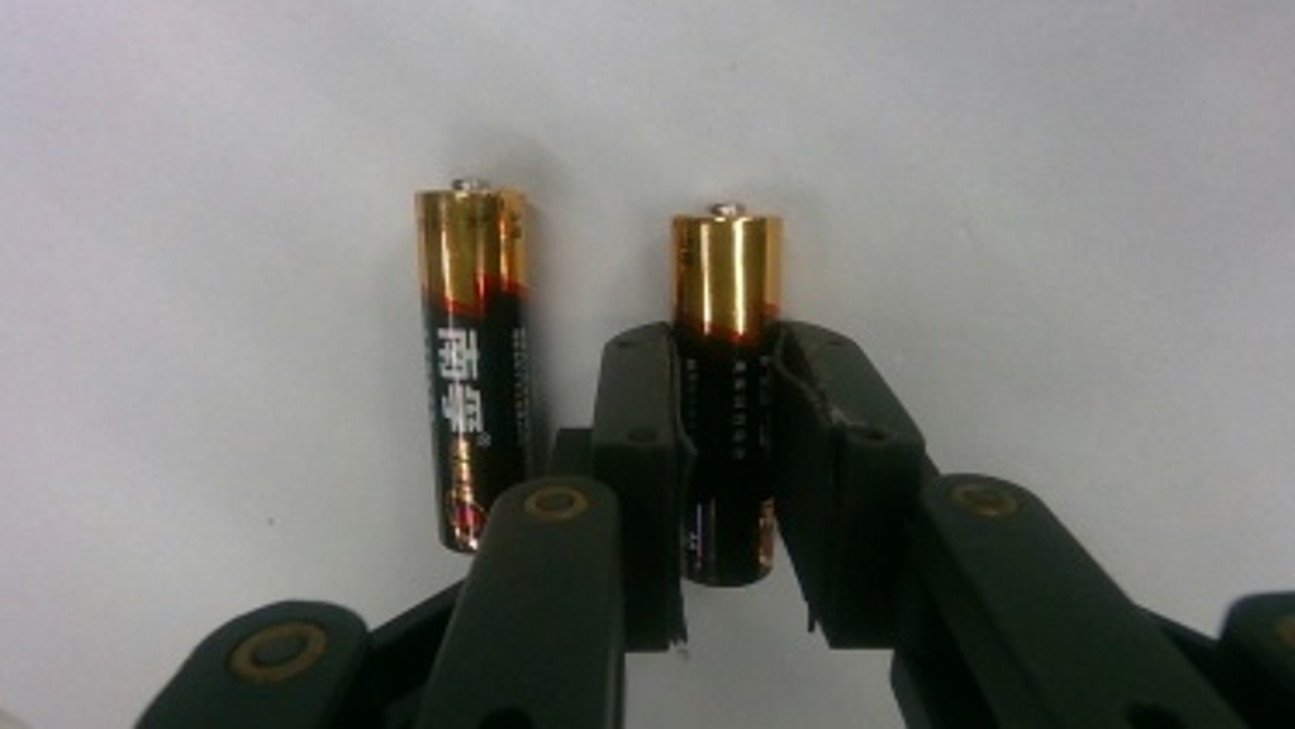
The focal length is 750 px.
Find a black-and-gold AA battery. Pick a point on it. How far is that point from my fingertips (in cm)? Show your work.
Where the fingertips would meet: pixel (728, 447), depth ≈ 11.2 cm
Black-and-gold AA battery: pixel (467, 219), depth ≈ 9.3 cm
Ahead = object depth - fingertip depth = 9.3 - 11.2 = -1.9 cm
Right of the fingertips ≈ -3.4 cm
Down from the fingertips ≈ -2.9 cm
Total distance = √(ahead² + right² + down²) = √((-1.9)² + (-3.4)² + (-2.9)²) = 4.9 cm
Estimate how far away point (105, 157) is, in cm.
10.8
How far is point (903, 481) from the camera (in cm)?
7.1
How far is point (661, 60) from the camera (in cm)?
9.7
